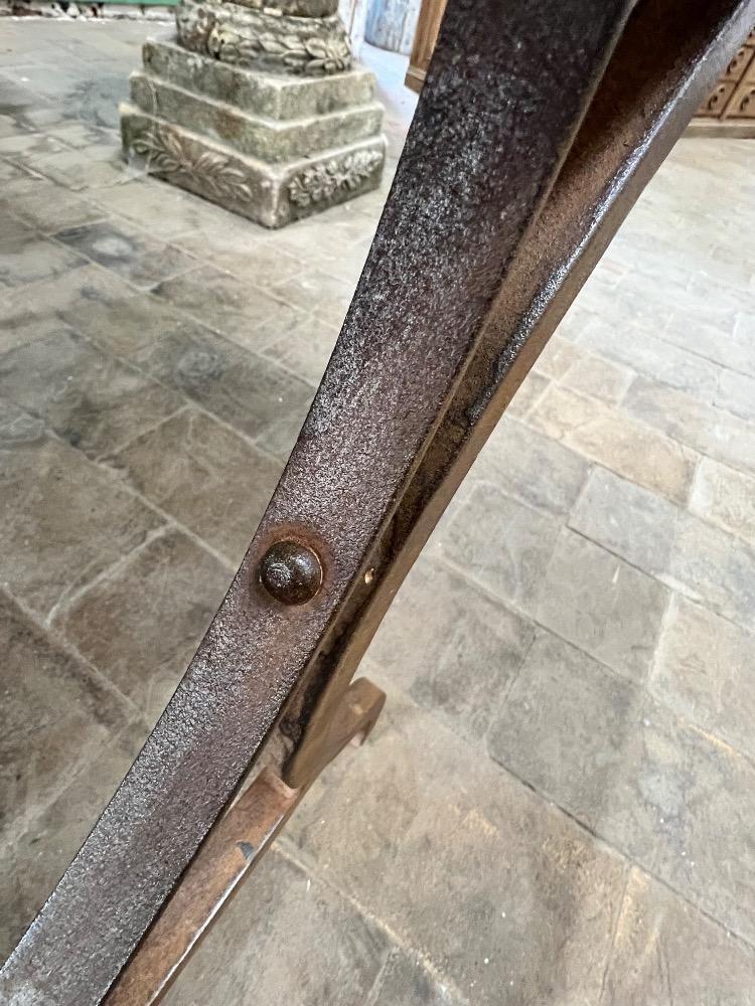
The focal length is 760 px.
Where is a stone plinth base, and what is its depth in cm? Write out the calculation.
Pixel: (254, 133)
Edge pixels: (121, 107), (383, 159)
Apparent size = √((383 − 121)² + (159 − 107)²) = 267 px
True size ≈ 62.7 cm
Depth = focal length × true size / apparent size = 760 × 62.7 / 267 = 178.5 cm
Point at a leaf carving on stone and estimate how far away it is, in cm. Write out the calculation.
Pixel: (192, 165)
Edge pixels: (135, 139), (253, 193)
Apparent size = √((253 − 135)² + (193 − 139)²) = 130 px
True size ≈ 31.1 cm
Depth = focal length × true size / apparent size = 760 × 31.1 / 130 = 181.8 cm
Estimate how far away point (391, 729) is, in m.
0.982
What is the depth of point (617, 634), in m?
1.138
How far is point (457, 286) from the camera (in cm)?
44.8
